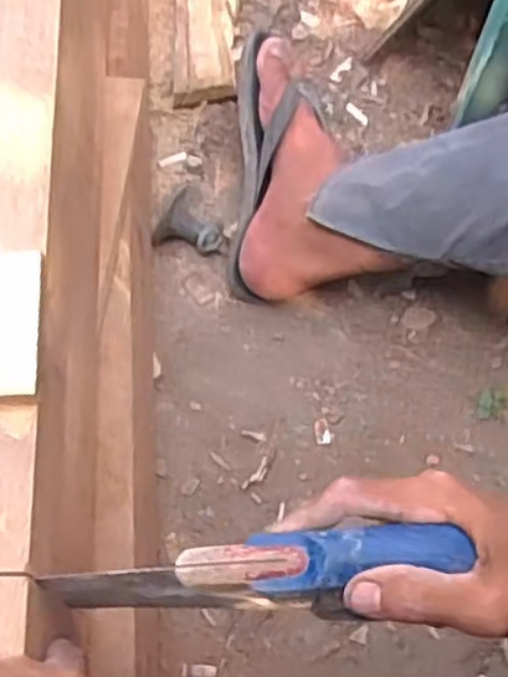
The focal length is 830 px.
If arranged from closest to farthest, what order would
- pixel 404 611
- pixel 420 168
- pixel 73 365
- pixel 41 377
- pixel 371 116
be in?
pixel 404 611 → pixel 41 377 → pixel 73 365 → pixel 420 168 → pixel 371 116

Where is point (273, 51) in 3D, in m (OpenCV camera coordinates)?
(0.017, -0.255, 0.799)

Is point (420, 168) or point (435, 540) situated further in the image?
point (420, 168)

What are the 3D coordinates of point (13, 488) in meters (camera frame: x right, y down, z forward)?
(-0.125, 0.078, 0.416)

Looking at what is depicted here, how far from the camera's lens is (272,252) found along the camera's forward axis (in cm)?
75.1

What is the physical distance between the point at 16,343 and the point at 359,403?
38.9cm

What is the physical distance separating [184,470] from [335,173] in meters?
0.288

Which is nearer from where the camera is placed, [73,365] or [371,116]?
[73,365]

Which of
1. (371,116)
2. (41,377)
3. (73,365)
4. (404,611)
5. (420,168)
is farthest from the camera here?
(371,116)

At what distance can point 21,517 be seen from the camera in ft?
1.346

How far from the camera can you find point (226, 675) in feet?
2.133

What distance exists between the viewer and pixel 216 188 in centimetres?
84.8

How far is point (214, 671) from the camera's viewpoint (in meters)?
0.651

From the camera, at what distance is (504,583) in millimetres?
370

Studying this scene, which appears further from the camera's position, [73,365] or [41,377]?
[73,365]

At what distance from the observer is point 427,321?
2.572 feet

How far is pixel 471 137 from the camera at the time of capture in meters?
0.704

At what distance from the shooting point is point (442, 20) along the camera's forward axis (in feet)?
2.979

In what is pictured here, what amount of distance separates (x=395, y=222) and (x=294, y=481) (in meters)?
0.230

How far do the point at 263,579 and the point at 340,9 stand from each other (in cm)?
70.9

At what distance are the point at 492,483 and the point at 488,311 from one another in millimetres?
178

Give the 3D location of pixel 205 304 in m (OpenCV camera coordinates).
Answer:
(-0.047, -0.029, 0.801)

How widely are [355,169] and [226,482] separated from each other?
0.287 meters
